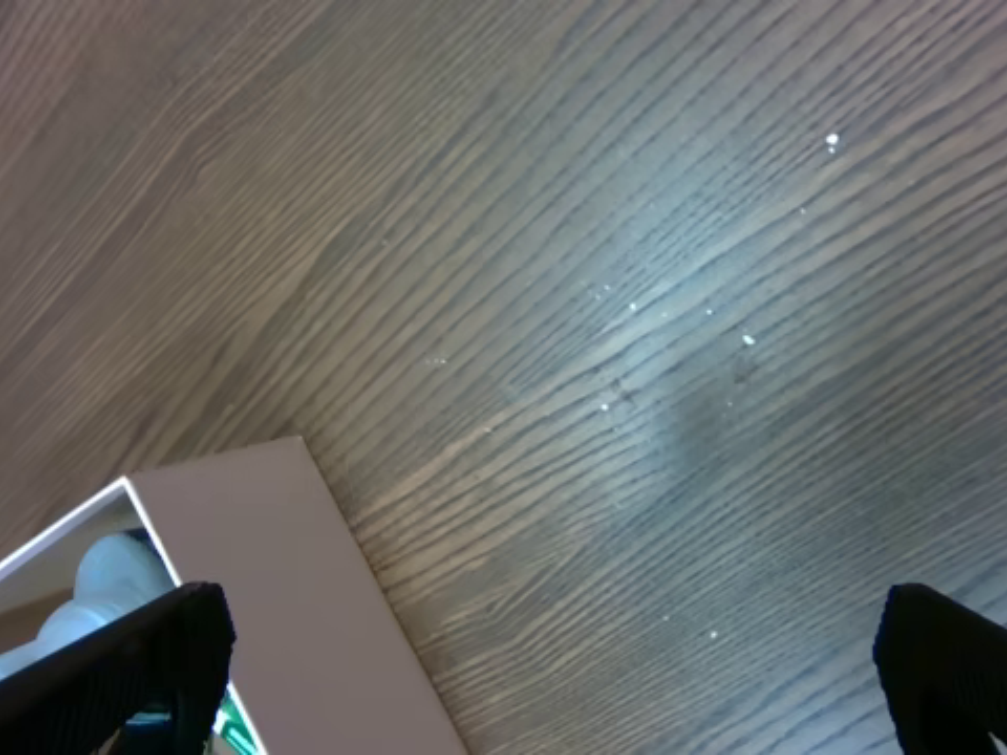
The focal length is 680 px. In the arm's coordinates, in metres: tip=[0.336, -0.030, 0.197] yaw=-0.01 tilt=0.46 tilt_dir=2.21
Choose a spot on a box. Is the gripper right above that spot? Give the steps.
Box: pixel (236, 510)
Where the gripper would land: (683, 425)
Gap right in the image ≈ -0.185 m
Gap up in the image ≈ -0.038 m
Image right, in the arm's axes = (cos(yaw), sin(yaw)) = (cos(-0.01), sin(-0.01)) = (1.000, -0.010)
Image up, in the arm's axes = (-sin(yaw), cos(yaw)) = (0.010, 1.000)
Move = gap right × image right + gap up × image up = -0.185 × (1.000, -0.010) + (-0.038) × (0.010, 1.000) = (-0.185, -0.036) m
Target = tip + move = (0.336, -0.030) + (-0.185, -0.036) = (0.151, -0.066) m
Length of the move = √((-0.185)² + (-0.036)²) = 0.188 m
Lined up (within 0.02 m)? 0.188 ≥ 0.02, so no
